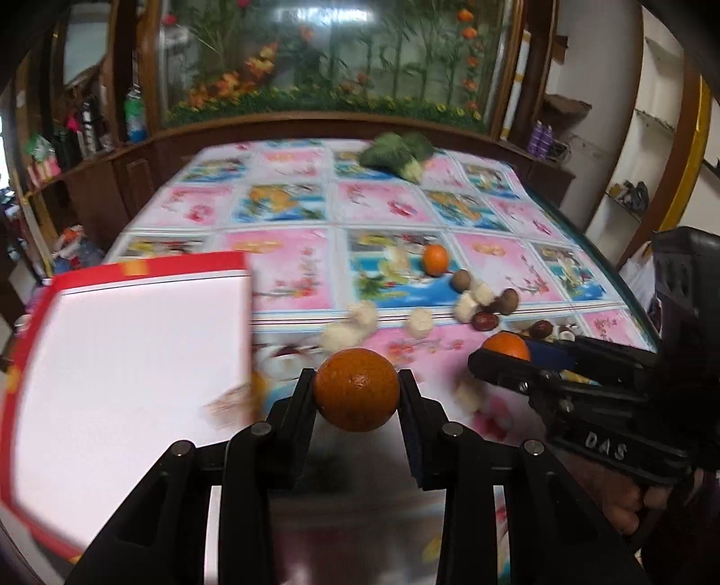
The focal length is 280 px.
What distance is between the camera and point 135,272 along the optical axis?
8.20 inches

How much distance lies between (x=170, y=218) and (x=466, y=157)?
2.080ft

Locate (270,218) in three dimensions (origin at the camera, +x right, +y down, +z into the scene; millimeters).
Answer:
(-111, -111, 331)

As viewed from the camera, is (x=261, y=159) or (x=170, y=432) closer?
(x=170, y=432)

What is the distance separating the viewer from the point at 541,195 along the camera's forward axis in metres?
0.538

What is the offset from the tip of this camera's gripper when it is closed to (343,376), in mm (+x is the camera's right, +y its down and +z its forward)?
(-5, -9, -33)

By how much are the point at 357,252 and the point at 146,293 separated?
0.739 feet

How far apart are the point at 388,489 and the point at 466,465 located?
106mm

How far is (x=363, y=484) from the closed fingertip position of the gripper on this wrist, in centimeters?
7.6

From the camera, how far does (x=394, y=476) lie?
5.82 inches

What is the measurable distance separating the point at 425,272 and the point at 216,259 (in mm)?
208

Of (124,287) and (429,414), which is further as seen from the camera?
(124,287)

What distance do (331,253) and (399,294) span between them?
0.087 meters

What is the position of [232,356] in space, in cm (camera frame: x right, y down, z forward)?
(-9.2, 3.9, 19.0)

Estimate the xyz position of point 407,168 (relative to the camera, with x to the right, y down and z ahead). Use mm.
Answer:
(88, -240, 444)

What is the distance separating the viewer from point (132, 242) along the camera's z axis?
263 millimetres

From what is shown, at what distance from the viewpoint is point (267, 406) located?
0.173m

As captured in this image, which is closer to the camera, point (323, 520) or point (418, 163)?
point (323, 520)

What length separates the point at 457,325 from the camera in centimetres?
24.0

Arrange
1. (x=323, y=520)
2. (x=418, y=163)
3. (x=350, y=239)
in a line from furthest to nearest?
(x=418, y=163) > (x=350, y=239) > (x=323, y=520)

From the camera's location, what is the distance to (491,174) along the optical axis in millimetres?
549

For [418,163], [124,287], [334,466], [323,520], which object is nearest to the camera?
[323,520]

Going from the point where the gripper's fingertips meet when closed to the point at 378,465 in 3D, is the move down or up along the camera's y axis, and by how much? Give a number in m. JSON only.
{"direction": "down", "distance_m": 0.065}

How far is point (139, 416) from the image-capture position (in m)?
0.138

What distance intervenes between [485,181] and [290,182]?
0.423 metres

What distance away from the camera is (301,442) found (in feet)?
0.261

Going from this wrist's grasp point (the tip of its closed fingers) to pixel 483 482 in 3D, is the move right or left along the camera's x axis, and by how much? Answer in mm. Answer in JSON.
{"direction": "right", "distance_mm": 32}
